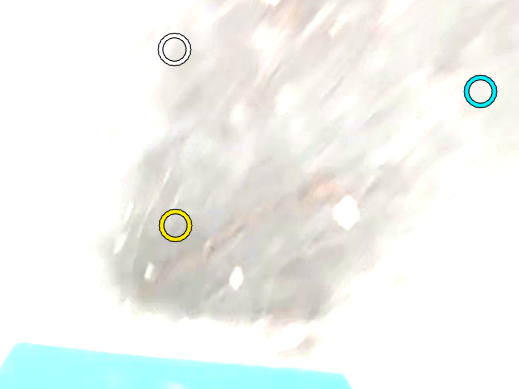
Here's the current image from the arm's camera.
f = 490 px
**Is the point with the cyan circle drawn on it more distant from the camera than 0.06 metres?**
yes

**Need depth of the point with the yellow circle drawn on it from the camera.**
0.129 metres

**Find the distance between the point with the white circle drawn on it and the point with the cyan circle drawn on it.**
0.076 metres

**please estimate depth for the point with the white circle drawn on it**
0.123 metres

